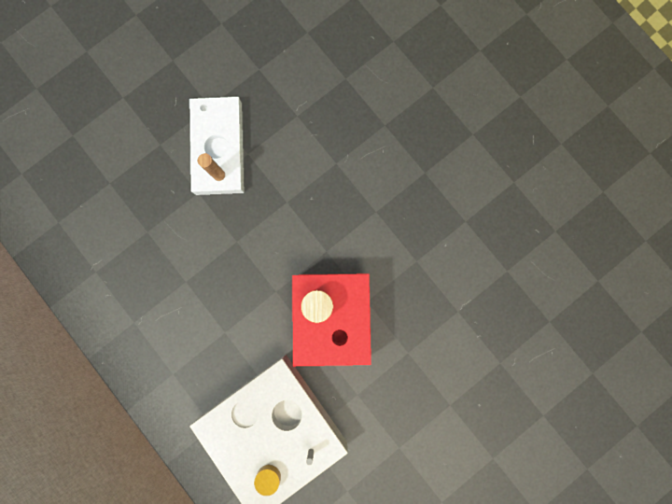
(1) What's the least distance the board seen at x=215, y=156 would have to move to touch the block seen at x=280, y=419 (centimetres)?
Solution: 14.2
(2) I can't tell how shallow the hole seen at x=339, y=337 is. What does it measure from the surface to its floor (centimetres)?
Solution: 2.1
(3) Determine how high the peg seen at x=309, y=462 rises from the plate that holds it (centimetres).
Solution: 2.1
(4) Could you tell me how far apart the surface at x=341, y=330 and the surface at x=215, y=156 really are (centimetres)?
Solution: 18.2
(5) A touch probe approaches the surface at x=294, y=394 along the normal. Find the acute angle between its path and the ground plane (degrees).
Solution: 90
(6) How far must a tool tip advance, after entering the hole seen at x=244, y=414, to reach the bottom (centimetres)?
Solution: 0.3
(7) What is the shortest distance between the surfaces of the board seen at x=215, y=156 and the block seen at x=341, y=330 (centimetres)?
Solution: 8.6
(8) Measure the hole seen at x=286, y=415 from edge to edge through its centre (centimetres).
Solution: 2.3
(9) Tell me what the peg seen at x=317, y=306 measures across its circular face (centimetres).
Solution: 2.2
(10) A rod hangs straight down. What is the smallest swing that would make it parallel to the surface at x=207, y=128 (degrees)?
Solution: 90
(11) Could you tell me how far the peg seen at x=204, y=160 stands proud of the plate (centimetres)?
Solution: 4.3
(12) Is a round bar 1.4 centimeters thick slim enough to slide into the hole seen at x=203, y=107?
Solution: no
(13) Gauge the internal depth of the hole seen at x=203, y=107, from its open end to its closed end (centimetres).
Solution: 0.6
